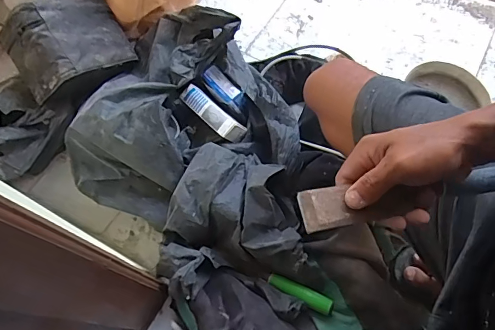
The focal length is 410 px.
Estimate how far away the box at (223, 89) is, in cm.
78.3
